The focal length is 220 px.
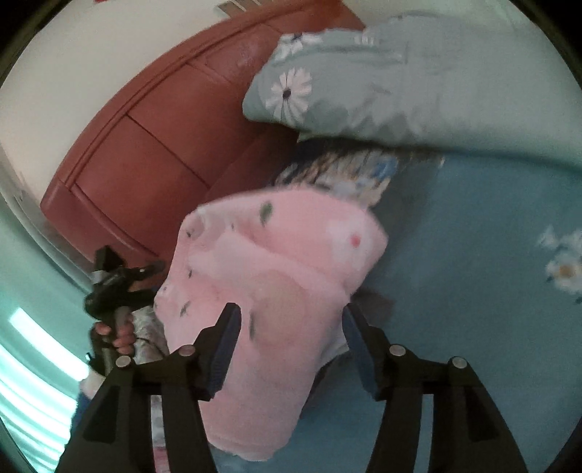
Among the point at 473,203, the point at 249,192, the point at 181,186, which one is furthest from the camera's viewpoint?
the point at 249,192

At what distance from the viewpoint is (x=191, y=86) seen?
0.491 metres

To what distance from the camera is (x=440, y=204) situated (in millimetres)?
249

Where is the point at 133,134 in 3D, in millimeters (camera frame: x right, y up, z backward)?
(-444, 325, -454)

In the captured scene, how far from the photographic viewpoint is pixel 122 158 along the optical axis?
45.5 cm

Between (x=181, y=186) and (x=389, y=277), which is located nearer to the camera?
(x=389, y=277)

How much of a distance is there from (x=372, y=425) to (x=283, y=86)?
634 mm

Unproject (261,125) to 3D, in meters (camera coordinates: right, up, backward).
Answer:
(-0.088, 0.390, -0.623)

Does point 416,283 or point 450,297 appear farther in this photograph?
point 416,283

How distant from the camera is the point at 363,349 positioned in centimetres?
8.2

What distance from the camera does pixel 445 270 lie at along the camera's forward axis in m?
0.201

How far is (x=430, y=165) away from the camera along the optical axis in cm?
29.7

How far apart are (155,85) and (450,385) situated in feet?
2.672

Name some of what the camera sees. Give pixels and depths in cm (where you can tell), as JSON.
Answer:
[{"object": "fluffy pink folded garment", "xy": [276, 291]}, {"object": "teal bed sheet", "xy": [473, 309], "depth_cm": 15.6}, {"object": "grey daisy-print pillow", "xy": [400, 91], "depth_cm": 32.7}]

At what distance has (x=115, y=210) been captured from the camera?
18.72 inches

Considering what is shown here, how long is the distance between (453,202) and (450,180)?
0.154 ft

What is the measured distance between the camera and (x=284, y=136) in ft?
2.196

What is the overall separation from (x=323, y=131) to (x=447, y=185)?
30.1 centimetres
